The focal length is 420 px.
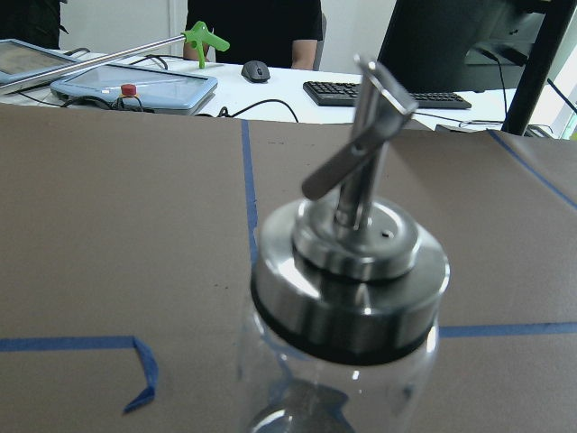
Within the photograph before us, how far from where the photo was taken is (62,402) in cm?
23.3

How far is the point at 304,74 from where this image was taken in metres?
1.237

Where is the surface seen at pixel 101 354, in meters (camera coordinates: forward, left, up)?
(0.262, 0.118, -0.087)

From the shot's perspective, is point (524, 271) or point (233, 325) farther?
point (524, 271)

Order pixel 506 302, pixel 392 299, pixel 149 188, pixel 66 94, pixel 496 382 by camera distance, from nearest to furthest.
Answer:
pixel 392 299 → pixel 496 382 → pixel 506 302 → pixel 149 188 → pixel 66 94

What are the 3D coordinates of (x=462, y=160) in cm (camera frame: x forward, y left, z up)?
(59.3, -24.6, 7.8)

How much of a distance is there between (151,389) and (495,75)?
0.785 m

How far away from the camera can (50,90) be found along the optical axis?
33.28 inches

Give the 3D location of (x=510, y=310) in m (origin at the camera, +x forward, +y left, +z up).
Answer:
(0.342, -0.182, -0.079)

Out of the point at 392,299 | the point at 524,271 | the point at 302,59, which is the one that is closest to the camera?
the point at 392,299

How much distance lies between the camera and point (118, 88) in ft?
2.800

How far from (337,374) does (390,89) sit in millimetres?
82

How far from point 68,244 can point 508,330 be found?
0.359 metres

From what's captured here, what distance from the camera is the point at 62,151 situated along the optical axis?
0.472 meters

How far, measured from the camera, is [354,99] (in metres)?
1.035

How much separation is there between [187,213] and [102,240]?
8.0 cm

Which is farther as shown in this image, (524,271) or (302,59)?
(302,59)

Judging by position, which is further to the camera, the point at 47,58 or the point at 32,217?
the point at 47,58

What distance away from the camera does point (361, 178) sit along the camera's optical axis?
0.369 ft

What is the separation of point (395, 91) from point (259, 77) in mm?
1071

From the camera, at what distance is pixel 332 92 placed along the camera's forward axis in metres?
1.061

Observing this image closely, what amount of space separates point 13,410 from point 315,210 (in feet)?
0.710

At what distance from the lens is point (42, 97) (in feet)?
2.721
